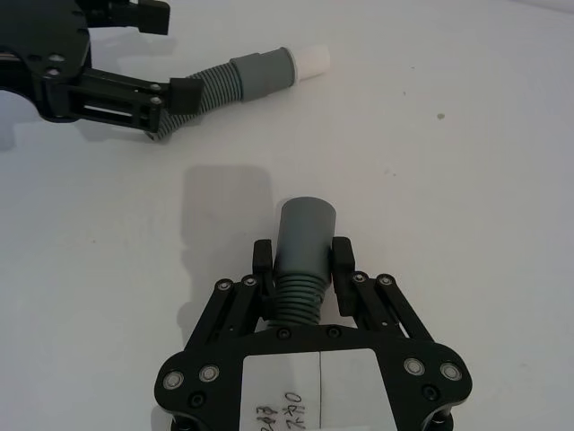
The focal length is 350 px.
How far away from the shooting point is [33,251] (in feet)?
0.590

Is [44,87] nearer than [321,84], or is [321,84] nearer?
[44,87]

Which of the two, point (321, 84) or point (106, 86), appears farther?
point (321, 84)

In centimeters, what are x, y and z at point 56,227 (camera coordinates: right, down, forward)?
(-12.4, 0.7, 18.7)

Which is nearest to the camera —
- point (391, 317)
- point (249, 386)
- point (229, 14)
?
point (249, 386)

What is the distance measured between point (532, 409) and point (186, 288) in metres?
0.166

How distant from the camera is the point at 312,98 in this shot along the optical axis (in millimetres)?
242

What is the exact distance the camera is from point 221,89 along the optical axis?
211 millimetres

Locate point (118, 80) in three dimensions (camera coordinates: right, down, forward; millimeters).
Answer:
(-74, -59, 153)

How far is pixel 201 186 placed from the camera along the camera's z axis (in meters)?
0.205

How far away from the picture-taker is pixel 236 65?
8.32 inches

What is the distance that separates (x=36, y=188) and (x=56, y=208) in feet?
0.063

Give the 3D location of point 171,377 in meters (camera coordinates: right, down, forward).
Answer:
(-0.035, 0.048, 0.104)

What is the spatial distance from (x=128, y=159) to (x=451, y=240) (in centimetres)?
18.9

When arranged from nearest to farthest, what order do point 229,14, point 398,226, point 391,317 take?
point 391,317, point 398,226, point 229,14

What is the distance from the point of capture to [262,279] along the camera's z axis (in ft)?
0.515

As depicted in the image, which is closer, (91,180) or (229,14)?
(91,180)

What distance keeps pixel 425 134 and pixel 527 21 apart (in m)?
0.167

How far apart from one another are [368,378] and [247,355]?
37 mm

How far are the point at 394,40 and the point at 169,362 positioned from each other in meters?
0.272

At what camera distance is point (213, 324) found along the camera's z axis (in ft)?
0.442

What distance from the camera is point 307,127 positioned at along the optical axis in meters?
0.229

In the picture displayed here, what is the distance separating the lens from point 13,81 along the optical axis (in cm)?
14.4
